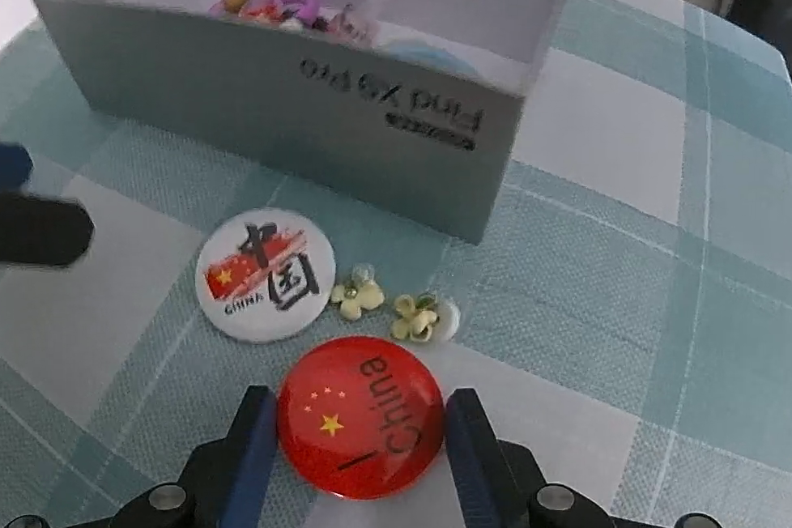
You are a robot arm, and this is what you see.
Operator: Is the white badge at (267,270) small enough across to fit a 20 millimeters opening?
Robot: No.
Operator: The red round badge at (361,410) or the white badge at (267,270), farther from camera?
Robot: white badge
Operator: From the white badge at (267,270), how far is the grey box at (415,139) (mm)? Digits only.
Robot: 56
